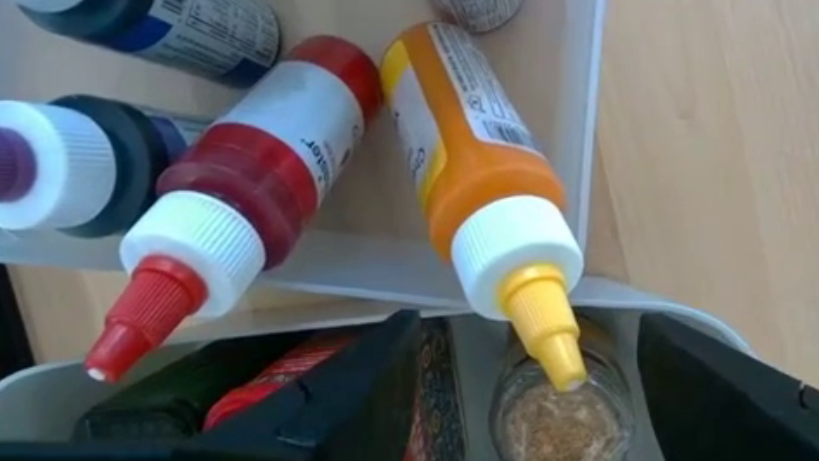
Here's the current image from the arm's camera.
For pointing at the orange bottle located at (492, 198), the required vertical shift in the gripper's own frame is up.
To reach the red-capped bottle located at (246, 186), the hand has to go left.
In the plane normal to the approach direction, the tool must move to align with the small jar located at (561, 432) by 0.5 inches right and 1.6 inches down.
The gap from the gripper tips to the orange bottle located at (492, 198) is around 1.2 inches.
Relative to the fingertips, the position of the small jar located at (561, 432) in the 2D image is lower.
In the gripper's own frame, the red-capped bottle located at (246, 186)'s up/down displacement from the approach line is 0.9 inches up.
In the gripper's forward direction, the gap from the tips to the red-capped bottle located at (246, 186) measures 1.1 inches.
